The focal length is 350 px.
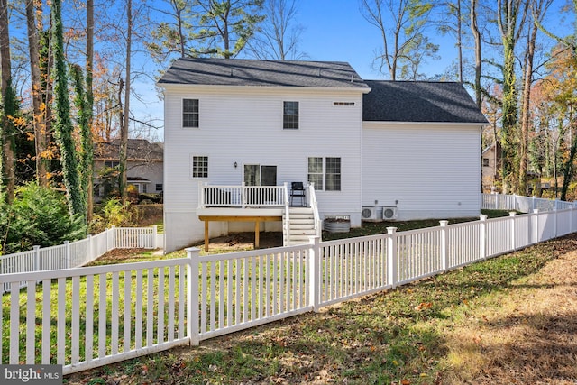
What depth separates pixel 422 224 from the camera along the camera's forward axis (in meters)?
14.8

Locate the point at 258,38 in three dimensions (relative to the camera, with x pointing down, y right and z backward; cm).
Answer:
(-1112, -218, -2516)

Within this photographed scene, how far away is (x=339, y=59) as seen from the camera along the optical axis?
1772cm

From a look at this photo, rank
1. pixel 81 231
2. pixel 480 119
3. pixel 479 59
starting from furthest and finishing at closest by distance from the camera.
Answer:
pixel 479 59 > pixel 480 119 > pixel 81 231

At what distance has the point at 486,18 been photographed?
23.0m

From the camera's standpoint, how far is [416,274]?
6887 mm

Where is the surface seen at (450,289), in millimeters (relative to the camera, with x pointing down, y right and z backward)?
(1776, 2953, -6363)

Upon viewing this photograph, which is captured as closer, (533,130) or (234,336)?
(234,336)

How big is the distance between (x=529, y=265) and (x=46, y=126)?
66.3 feet

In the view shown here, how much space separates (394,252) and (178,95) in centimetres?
1086

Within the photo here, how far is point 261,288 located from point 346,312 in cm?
146

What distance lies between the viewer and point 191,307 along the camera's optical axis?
403 centimetres

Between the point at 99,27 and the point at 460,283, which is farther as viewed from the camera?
the point at 99,27

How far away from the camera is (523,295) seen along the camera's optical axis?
5.97 meters

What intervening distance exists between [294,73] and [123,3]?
12.2 meters

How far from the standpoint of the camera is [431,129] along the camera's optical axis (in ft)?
52.1

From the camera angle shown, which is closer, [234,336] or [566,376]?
[566,376]

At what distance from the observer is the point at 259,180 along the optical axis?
46.1 ft

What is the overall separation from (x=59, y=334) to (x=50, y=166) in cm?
2048

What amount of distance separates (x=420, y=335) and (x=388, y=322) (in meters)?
0.56

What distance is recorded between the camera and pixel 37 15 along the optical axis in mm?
15156

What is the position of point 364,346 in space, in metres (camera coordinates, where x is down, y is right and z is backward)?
(1.84, 0.91, -4.16)

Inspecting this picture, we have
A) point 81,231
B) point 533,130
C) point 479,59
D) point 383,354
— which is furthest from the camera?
point 533,130
